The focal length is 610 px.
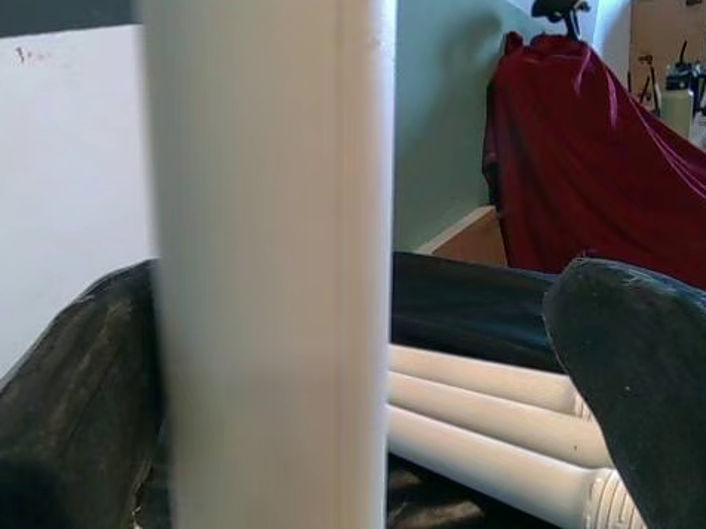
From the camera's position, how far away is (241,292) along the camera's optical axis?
2.84 inches

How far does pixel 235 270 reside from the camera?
0.07 m

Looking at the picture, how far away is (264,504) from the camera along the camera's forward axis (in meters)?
0.08

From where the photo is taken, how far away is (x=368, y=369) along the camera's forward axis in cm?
8.0

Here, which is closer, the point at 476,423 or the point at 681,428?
the point at 681,428

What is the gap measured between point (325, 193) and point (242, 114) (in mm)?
13

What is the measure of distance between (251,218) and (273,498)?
37 mm

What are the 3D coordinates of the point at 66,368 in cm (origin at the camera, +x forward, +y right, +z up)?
(6.3, -3.1, -1.1)

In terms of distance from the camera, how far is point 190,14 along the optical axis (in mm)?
66

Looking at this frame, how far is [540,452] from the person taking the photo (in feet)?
1.31

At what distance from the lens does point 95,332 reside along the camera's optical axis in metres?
0.07

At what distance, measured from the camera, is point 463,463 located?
39.7 cm

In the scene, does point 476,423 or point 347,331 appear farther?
point 476,423

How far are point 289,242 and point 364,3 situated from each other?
1.12 inches

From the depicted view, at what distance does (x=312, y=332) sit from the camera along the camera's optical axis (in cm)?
7.4

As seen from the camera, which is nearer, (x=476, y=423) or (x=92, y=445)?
(x=92, y=445)

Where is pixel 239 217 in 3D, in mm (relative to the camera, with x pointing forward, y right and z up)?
(70, -13, 6)

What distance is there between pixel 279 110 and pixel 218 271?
21mm

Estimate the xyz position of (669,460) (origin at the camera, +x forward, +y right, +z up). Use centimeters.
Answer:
(7.4, 3.8, -2.3)

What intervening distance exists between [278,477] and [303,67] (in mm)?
51

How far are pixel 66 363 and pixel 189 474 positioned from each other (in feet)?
0.09
